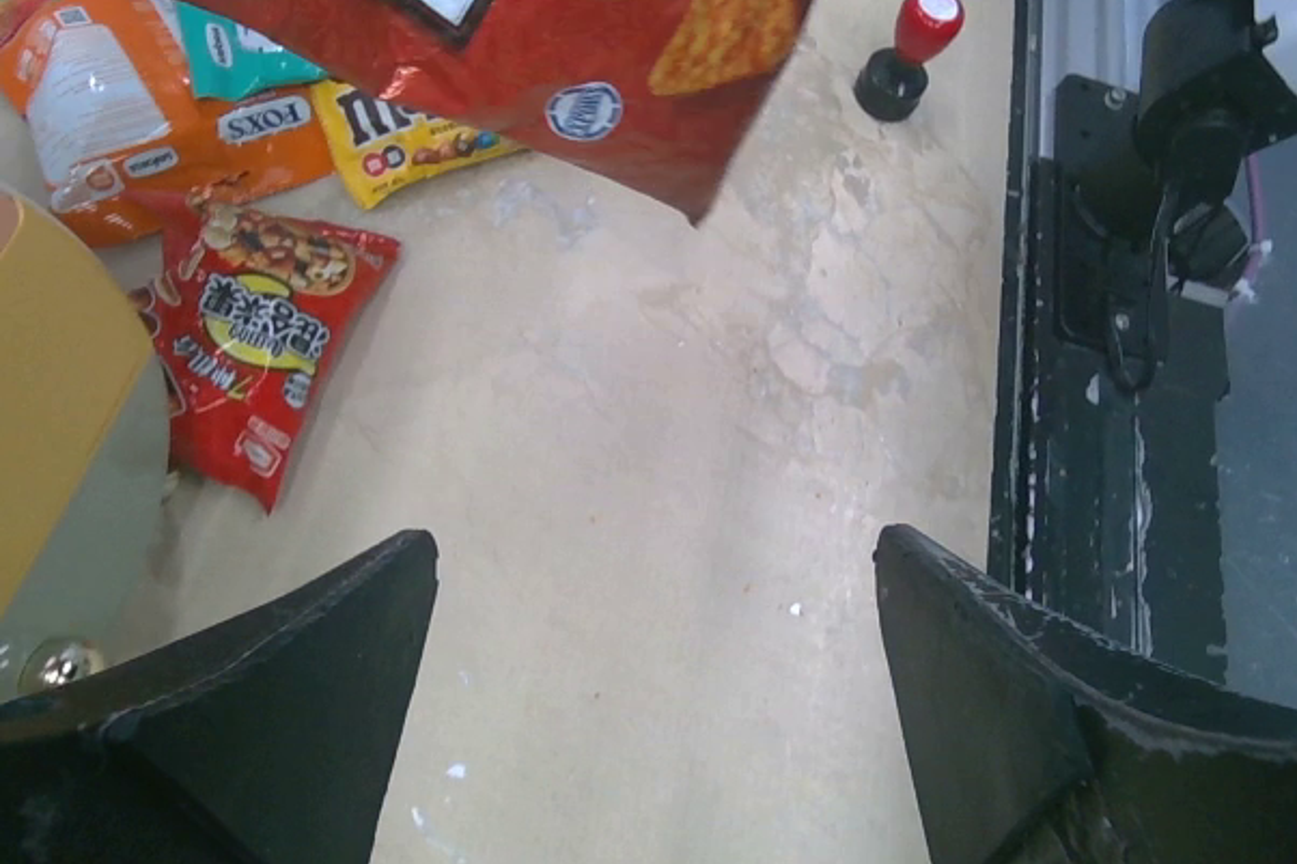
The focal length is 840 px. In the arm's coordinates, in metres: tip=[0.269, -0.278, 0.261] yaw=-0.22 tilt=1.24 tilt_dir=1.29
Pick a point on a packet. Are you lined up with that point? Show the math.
Packet: pixel (391, 149)
Going straight down, the gripper lands at: (583, 676)
Gap right in the picture ≈ -0.111 m
Gap up in the picture ≈ 0.249 m
Picture right, in the arm's axes = (cos(yaw), sin(yaw)) = (cos(-0.22), sin(-0.22)) = (0.976, -0.218)
Picture up, in the arm's axes = (-sin(yaw), cos(yaw)) = (0.218, 0.976)
Move = gap right × picture right + gap up × picture up = -0.111 × (0.976, -0.218) + 0.249 × (0.218, 0.976) = (-0.054, 0.267) m
Target = tip + move = (0.269, -0.278) + (-0.054, 0.267) = (0.215, -0.011) m
Distance to move = √((-0.054)² + 0.267²) = 0.272 m
Lined up (within 0.02 m)? 0.272 ≥ 0.02, so no
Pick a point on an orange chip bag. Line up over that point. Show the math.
Orange chip bag: pixel (93, 63)
Going straight down, the gripper lands at: (583, 676)
Gap right in the picture ≈ -0.240 m
Gap up in the picture ≈ 0.260 m
Picture right, in the arm's axes = (cos(yaw), sin(yaw)) = (cos(-0.22), sin(-0.22)) = (0.976, -0.218)
Picture up, in the arm's axes = (-sin(yaw), cos(yaw)) = (0.218, 0.976)
Move = gap right × picture right + gap up × picture up = -0.240 × (0.976, -0.218) + 0.260 × (0.218, 0.976) = (-0.178, 0.306) m
Target = tip + move = (0.269, -0.278) + (-0.178, 0.306) = (0.091, 0.028) m
Distance to move = √((-0.178)² + 0.306²) = 0.354 m
Lined up to begin with (within 0.02 m)? 0.354 ≥ 0.02, so no
